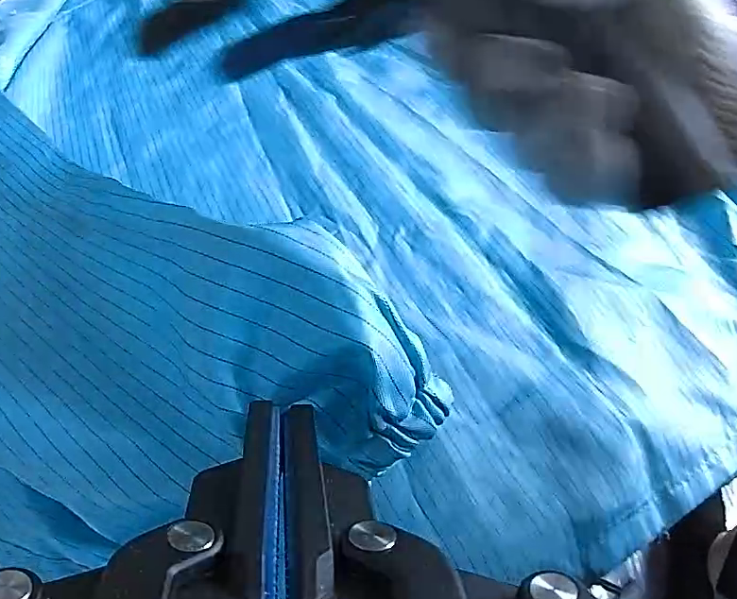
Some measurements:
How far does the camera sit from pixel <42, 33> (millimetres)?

I'd estimate 413 millimetres.

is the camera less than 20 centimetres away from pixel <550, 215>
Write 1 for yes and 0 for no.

0

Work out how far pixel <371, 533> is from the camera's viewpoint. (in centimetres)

Roughly 8.1 centimetres.

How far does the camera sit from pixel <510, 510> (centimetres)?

About 21.6 centimetres.

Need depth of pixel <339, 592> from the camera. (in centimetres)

Roughly 7.3 centimetres from the viewpoint.

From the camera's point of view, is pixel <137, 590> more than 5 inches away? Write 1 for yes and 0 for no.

0

